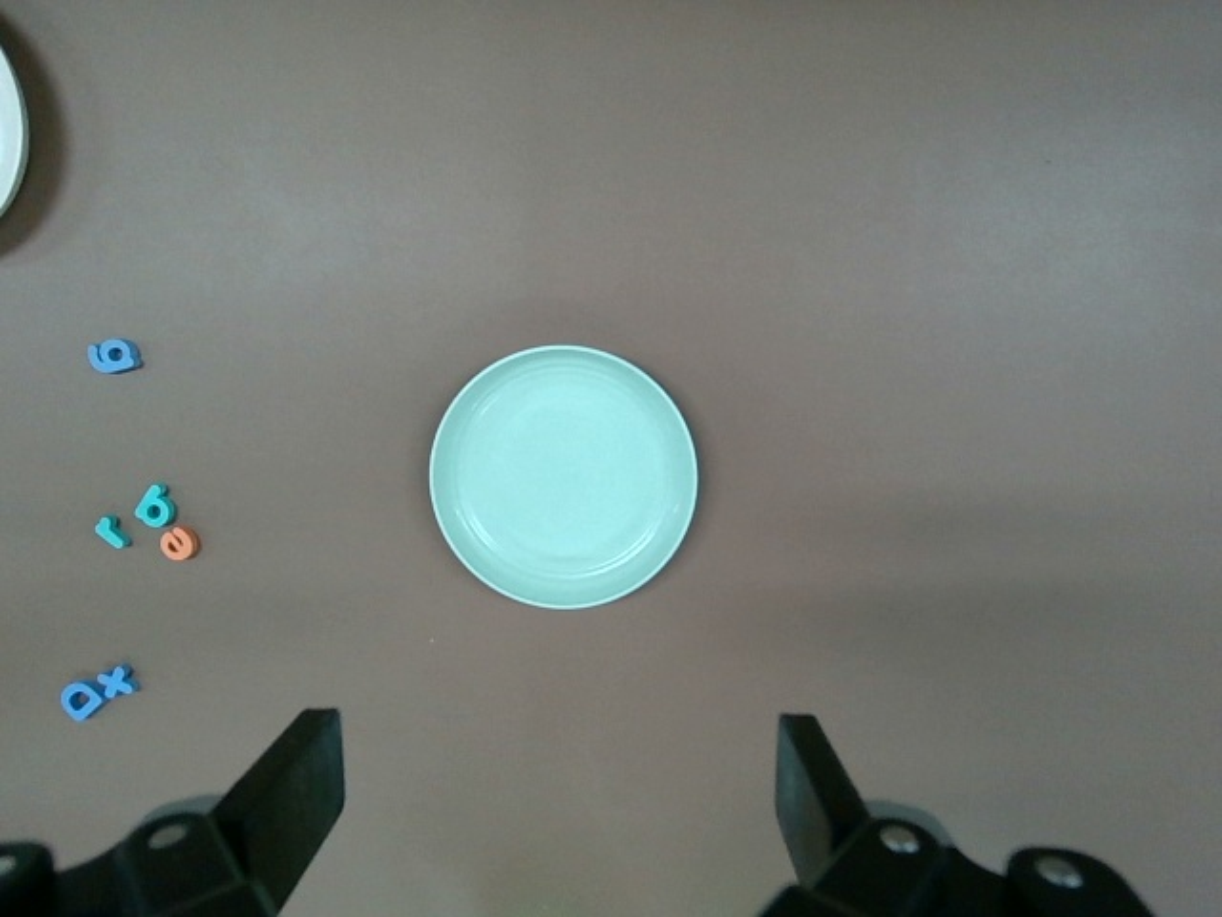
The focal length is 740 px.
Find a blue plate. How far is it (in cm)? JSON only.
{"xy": [562, 467], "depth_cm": 56.7}
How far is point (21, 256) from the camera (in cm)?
55.3
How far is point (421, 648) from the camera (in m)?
0.600
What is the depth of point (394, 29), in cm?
52.1
